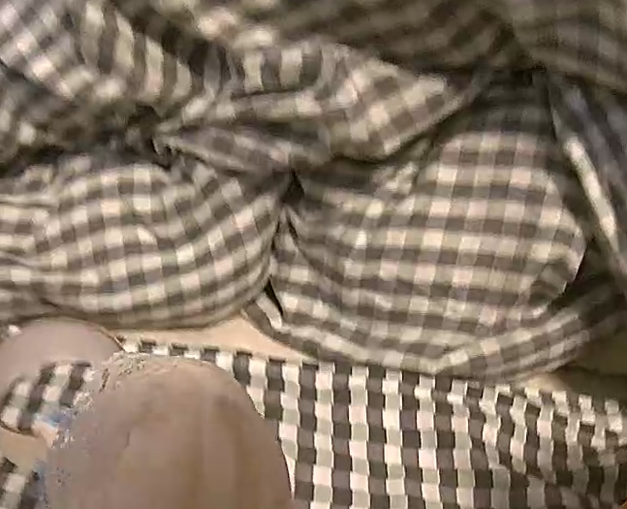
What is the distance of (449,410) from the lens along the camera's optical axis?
0.342 meters

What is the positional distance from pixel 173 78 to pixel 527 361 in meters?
0.266

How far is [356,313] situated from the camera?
0.373m

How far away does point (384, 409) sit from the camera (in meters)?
0.341

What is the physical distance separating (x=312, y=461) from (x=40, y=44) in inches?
10.76

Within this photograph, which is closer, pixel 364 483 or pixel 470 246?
pixel 364 483

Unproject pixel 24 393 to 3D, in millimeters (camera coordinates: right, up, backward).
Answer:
(-170, -79, -316)

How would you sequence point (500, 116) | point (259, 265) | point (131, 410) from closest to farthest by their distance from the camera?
point (131, 410)
point (500, 116)
point (259, 265)

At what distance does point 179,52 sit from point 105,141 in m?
0.089

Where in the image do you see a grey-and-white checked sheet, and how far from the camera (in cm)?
[393, 476], 30.7 cm

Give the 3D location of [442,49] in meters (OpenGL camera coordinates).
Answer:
(0.072, 0.111, -0.305)

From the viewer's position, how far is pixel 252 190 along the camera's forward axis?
35.6 cm

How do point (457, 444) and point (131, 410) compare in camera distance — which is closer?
point (131, 410)

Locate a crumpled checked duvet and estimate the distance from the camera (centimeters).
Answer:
(277, 59), 30.2 centimeters

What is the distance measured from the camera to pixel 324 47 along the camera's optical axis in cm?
30.2

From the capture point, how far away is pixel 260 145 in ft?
1.076

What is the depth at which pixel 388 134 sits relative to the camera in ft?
1.040

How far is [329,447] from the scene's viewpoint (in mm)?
317

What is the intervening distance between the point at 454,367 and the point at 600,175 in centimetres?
14.6
